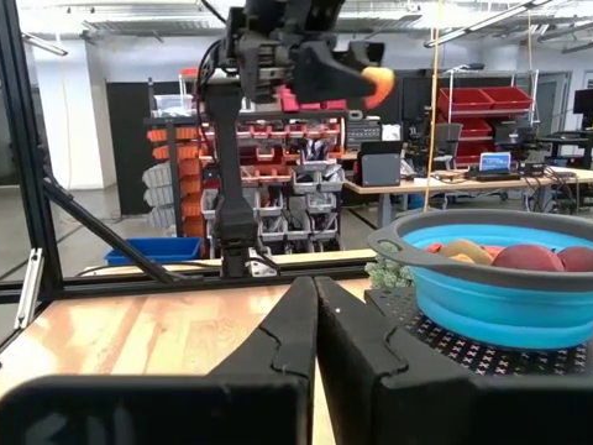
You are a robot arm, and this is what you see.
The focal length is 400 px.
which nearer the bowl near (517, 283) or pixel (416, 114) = bowl near (517, 283)
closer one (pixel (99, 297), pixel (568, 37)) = pixel (99, 297)
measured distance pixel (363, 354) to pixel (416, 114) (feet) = 18
